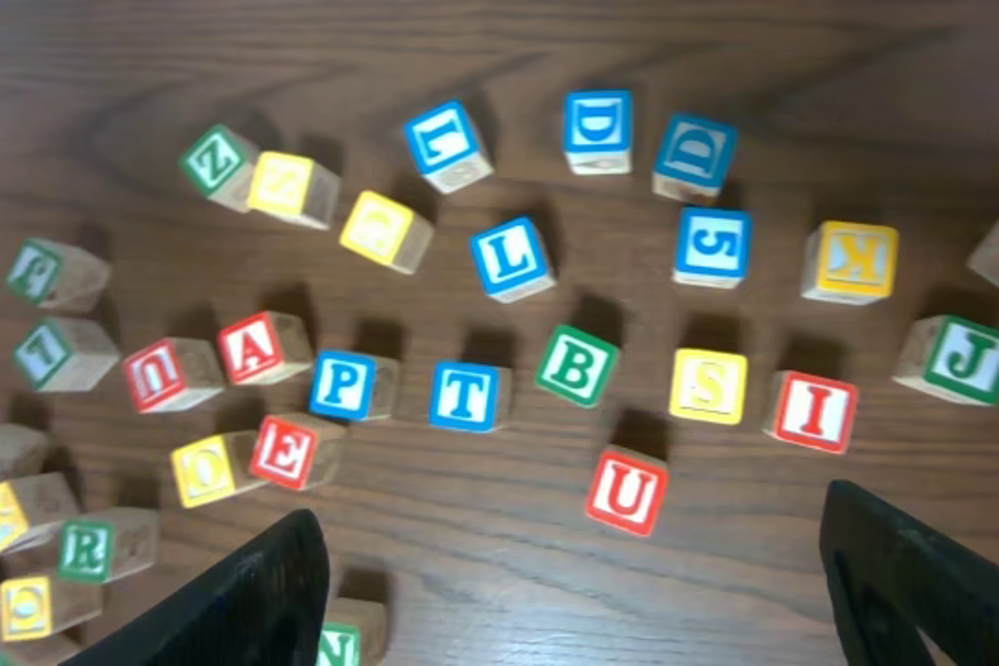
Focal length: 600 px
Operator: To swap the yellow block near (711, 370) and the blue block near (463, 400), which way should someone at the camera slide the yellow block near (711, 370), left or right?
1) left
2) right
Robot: 1) left
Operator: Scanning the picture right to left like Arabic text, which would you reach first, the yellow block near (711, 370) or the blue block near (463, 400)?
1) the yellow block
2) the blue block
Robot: 1) the yellow block
